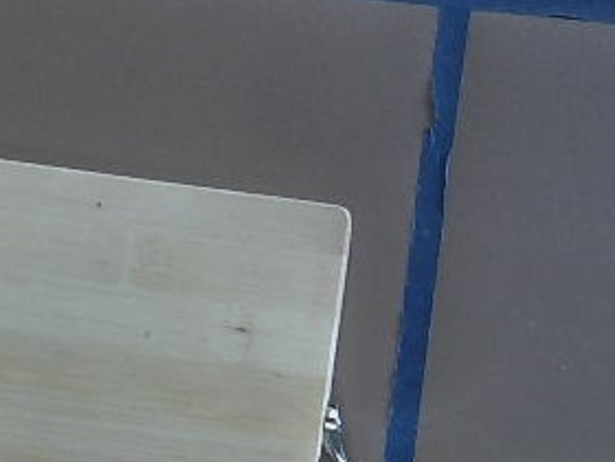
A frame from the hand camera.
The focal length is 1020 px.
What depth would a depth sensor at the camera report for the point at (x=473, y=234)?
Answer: About 33.5 cm.
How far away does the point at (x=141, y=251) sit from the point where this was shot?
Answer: About 33.3 cm.
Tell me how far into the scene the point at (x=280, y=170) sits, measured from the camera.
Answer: About 34.2 cm.
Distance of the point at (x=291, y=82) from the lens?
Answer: About 34.4 cm.
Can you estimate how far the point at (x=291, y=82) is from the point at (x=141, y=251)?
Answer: About 7.5 cm.
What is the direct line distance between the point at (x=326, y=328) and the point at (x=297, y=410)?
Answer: About 2.8 cm.
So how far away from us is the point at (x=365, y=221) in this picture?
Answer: About 33.9 cm.
